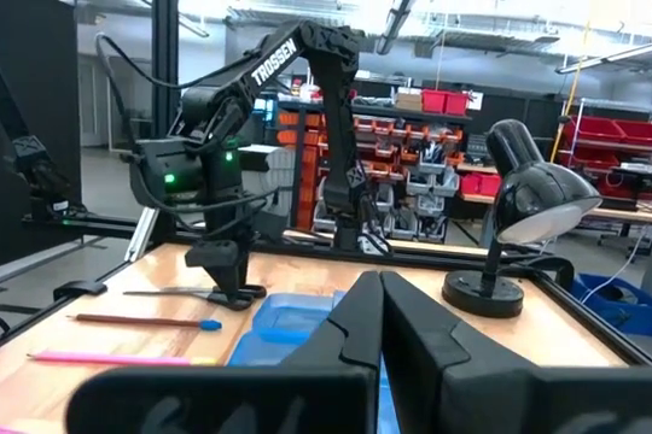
**Question:** From the wrist camera, does the pink pen seen at 50,356 show up left or right of the gripper?
**Answer:** Left.

**Question:** If the gripper moves 120 millimeters in the direction it points, is it still short of the pink pen seen at 50,356, or not?
**Answer:** Yes.

**Question:** Self-check: in my camera frame, up or down to aim at the pink pen seen at 50,356?
**Answer:** Down.

